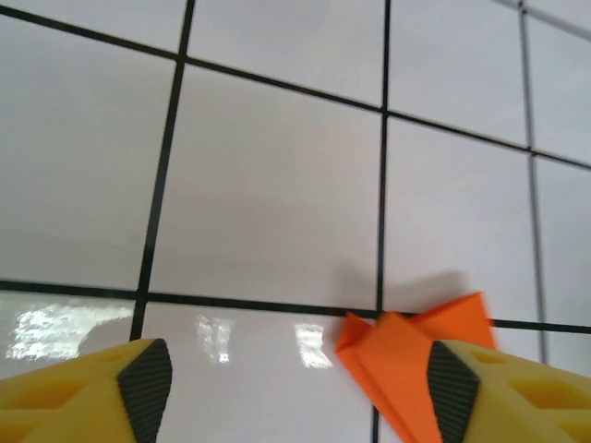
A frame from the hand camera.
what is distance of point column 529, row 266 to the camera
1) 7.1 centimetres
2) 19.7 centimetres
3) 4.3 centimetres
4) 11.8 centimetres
2)
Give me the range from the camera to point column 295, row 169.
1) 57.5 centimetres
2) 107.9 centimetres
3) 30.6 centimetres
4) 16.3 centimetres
4)
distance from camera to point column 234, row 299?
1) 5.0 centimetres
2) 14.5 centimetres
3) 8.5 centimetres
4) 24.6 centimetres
2)
